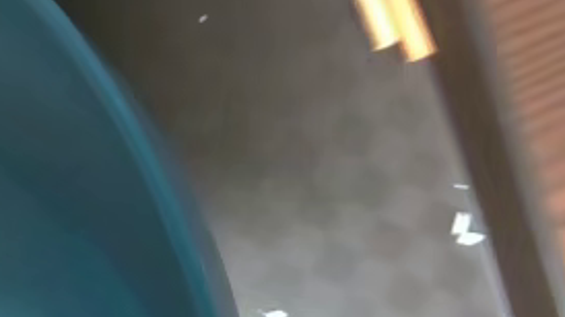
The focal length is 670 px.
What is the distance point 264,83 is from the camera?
199mm

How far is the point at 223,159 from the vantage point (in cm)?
19.6

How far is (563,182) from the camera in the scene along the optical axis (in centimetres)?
22.0

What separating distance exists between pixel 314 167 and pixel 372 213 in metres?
0.023

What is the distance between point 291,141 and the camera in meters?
0.200

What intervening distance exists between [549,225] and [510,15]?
6.7cm

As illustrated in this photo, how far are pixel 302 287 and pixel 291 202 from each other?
0.025m

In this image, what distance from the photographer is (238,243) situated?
19.6 centimetres

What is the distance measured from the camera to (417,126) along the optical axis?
0.684ft

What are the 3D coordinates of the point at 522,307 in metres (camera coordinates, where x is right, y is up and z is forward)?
(0.075, -0.047, 0.214)

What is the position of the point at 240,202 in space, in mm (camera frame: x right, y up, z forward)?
(-13, -13, 196)

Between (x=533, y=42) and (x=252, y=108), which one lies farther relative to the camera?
(x=533, y=42)

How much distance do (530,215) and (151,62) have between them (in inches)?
4.97

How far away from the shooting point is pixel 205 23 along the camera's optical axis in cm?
19.7

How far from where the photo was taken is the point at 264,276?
7.75 inches

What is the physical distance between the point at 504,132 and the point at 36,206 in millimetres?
149

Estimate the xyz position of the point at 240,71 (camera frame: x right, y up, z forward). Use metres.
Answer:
(-0.013, 0.025, 0.198)

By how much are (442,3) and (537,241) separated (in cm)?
8.0

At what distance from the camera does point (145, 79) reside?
0.192 meters
